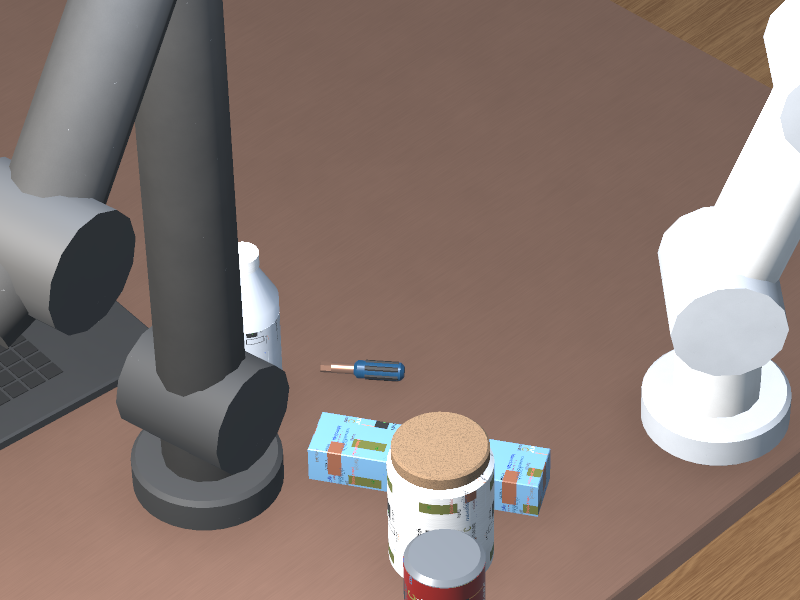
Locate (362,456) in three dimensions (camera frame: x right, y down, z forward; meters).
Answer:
(-0.032, 0.134, 3.103)

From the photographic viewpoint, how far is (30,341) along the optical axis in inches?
128.24

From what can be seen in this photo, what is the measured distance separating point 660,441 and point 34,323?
58.1 centimetres

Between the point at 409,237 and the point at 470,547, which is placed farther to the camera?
the point at 409,237

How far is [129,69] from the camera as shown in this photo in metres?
2.68

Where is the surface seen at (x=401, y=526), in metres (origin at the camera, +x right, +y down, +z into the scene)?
(0.001, 0.188, 2.996)

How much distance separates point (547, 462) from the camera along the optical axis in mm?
3103

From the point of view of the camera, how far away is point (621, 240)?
337.1 centimetres

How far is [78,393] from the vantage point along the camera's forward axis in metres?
3.20

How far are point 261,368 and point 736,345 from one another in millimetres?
402

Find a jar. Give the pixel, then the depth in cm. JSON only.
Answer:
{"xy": [439, 482], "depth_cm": 294.8}

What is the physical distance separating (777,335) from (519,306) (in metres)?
0.33

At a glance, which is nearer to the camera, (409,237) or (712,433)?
(712,433)

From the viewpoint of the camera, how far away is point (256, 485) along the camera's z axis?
3080 millimetres

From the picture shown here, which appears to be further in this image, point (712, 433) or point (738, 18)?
point (738, 18)

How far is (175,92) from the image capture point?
280.5cm

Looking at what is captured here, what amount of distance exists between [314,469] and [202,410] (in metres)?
0.15

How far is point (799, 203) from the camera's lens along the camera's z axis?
9.785 feet
